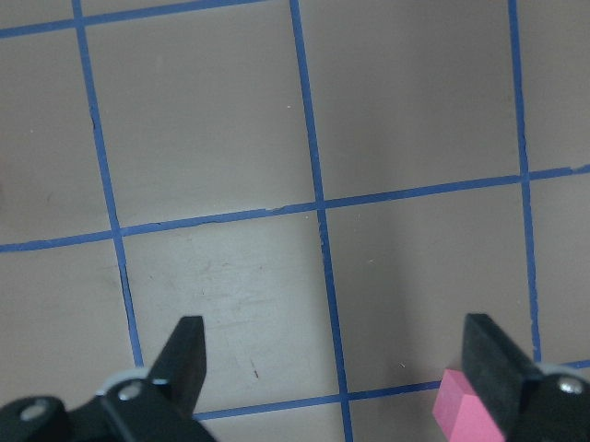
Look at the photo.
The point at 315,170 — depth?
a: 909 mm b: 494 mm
b

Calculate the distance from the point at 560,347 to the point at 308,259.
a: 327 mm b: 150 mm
a

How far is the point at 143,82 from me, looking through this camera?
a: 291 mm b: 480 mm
b

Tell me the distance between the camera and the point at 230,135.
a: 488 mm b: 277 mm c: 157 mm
a

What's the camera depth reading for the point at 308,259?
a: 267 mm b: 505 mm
b

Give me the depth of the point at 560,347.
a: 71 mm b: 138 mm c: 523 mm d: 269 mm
c

